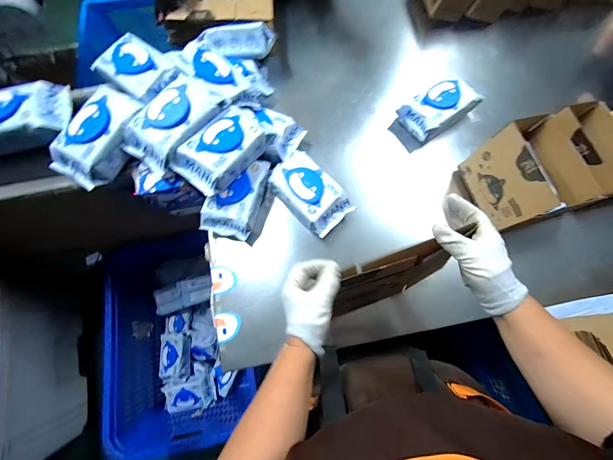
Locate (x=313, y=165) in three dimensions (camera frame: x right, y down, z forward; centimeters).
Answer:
(1.6, -15.0, 59.8)

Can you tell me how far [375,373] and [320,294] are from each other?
0.157 meters

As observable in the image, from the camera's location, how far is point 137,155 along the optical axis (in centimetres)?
53.4

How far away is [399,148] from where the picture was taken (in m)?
0.675

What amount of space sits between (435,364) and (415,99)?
23.66 inches

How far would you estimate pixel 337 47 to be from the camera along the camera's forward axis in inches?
33.79

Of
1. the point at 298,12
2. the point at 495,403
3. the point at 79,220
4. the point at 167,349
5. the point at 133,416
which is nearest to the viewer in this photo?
the point at 495,403

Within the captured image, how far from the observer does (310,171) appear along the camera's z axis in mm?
591

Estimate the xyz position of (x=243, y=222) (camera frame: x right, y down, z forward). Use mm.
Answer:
(-140, -17, 573)

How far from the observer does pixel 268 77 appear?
766 millimetres

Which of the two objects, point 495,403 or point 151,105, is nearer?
point 495,403

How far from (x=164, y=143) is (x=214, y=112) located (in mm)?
119

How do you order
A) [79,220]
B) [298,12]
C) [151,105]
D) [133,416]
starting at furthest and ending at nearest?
[79,220]
[133,416]
[298,12]
[151,105]

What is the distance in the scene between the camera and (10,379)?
826 millimetres

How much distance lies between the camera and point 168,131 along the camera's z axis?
0.512 metres

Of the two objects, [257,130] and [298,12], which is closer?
[257,130]

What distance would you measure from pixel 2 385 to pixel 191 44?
3.744 feet

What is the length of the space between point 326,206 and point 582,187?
0.488m

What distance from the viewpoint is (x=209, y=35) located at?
25.66 inches

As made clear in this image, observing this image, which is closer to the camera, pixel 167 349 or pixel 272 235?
pixel 272 235

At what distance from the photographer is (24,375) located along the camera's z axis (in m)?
0.878

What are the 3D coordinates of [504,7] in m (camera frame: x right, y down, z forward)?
(0.597, -0.671, 0.781)

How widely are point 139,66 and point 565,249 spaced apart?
103.7cm
